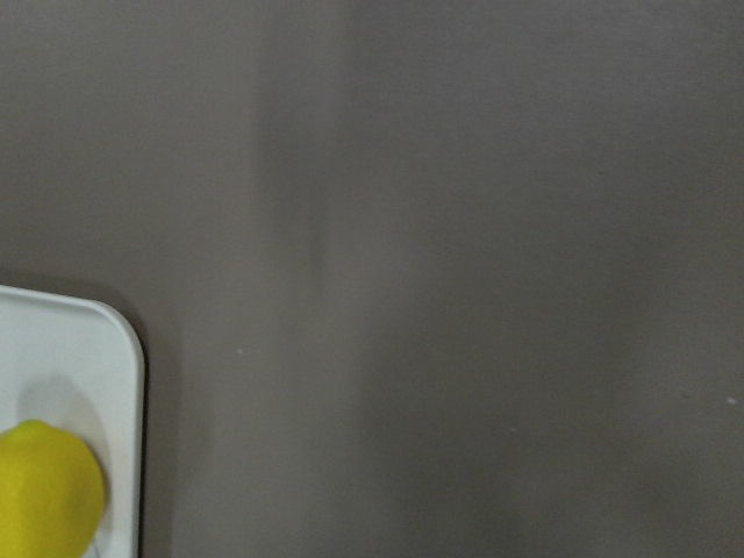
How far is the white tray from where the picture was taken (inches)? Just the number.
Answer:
12.2
